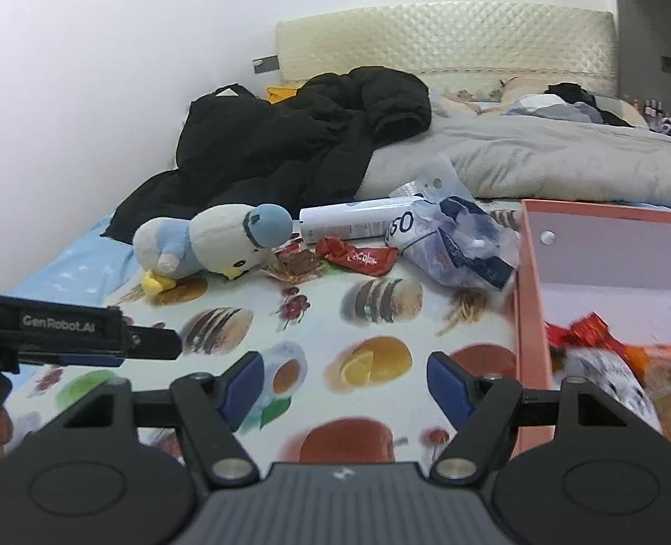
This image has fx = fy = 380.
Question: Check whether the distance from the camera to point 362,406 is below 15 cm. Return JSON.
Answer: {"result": false}

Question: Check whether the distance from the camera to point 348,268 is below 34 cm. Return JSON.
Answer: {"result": false}

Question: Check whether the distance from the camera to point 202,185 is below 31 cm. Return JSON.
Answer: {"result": false}

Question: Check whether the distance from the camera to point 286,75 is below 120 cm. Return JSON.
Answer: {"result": false}

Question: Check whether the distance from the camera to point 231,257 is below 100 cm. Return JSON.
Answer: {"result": true}

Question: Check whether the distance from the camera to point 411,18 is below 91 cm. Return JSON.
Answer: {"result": false}

